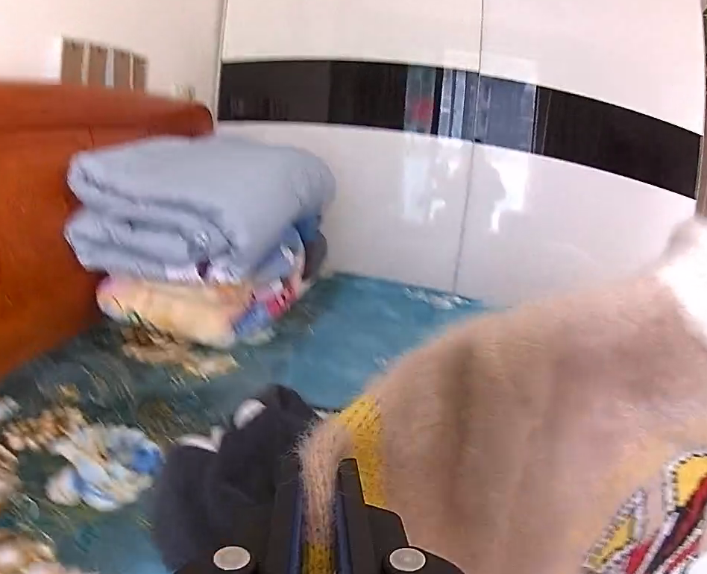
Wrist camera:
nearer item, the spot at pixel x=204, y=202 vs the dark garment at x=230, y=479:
The dark garment at x=230, y=479
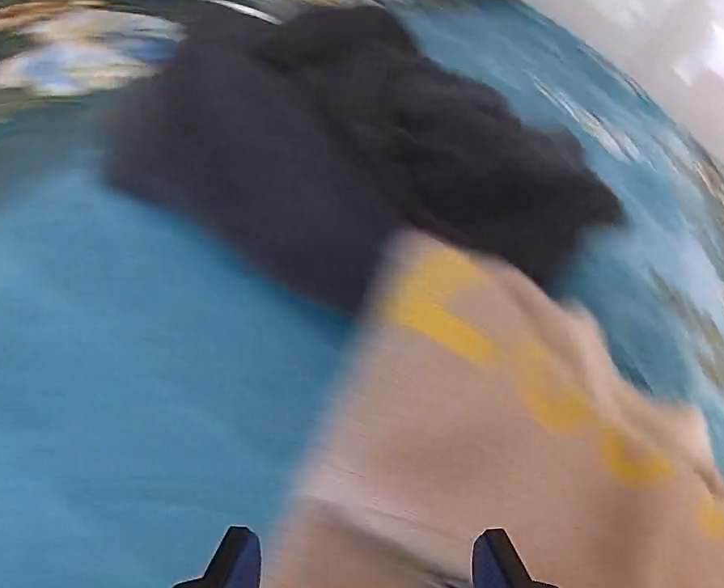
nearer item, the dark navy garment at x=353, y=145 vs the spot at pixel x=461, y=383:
The spot at pixel x=461, y=383
